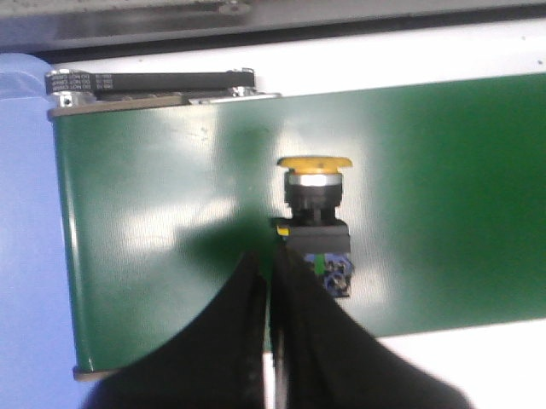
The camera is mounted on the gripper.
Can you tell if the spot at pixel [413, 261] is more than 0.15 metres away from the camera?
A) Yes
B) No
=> A
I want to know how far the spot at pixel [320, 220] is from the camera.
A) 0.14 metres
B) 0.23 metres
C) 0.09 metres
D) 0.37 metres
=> B
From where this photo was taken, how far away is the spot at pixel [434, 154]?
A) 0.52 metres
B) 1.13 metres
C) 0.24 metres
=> C
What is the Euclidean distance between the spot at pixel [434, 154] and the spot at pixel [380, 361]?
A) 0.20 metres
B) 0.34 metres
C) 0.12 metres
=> A
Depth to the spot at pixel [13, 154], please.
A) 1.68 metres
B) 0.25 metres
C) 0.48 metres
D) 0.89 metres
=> B
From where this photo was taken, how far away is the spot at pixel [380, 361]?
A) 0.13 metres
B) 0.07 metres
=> B
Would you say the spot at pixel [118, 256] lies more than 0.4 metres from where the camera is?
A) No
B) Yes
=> A
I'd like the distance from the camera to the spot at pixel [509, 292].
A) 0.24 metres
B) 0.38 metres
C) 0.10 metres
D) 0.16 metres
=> A
